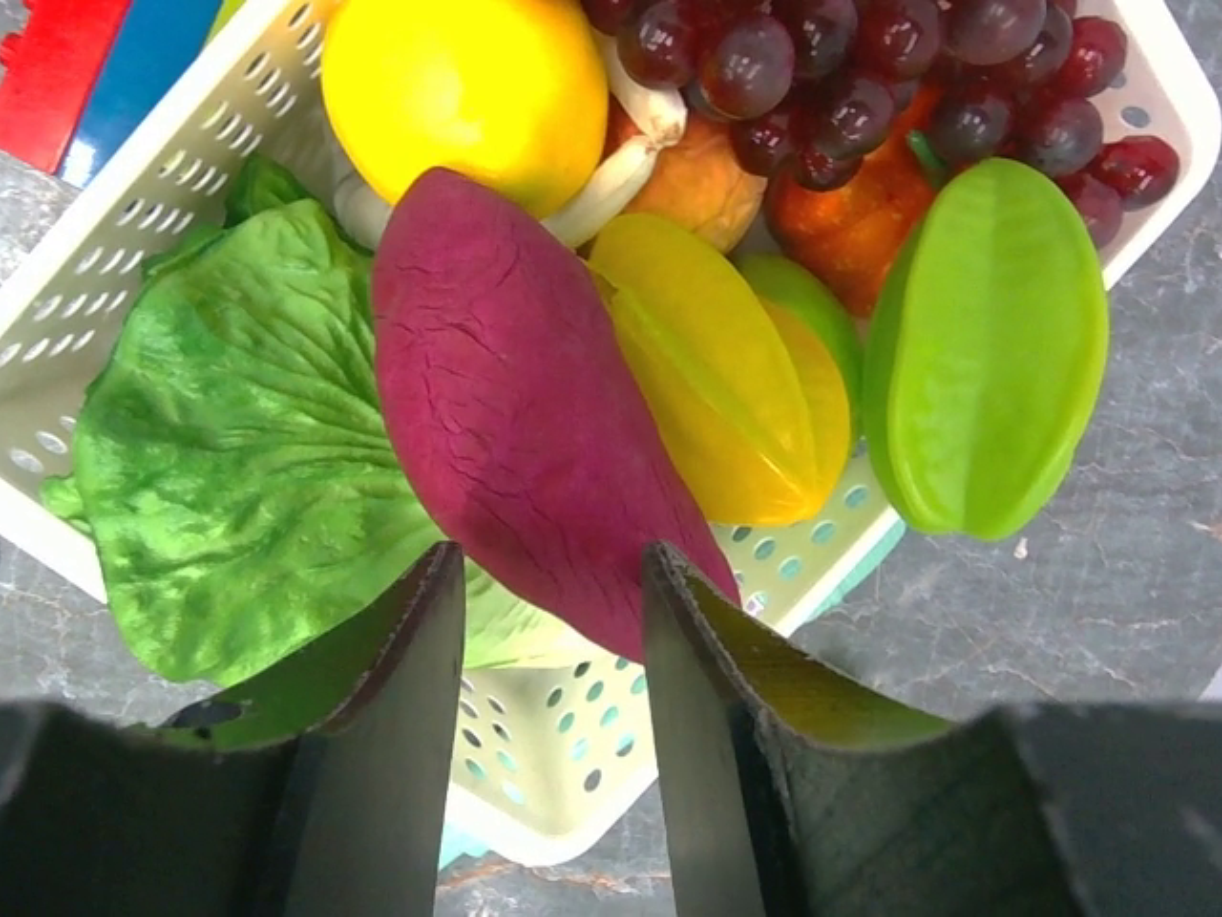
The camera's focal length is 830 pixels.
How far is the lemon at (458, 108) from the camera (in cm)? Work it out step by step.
Real size ≈ 6.4 cm
Edges: (327, 108), (608, 108)
Apparent size = 608 - 327 = 281 px
Distance from the camera = focal length * real size / apparent size = 830 * 6.4 / 281 = 18.9 cm
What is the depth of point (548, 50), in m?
0.18
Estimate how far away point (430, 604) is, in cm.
11.0
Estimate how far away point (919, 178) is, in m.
0.24
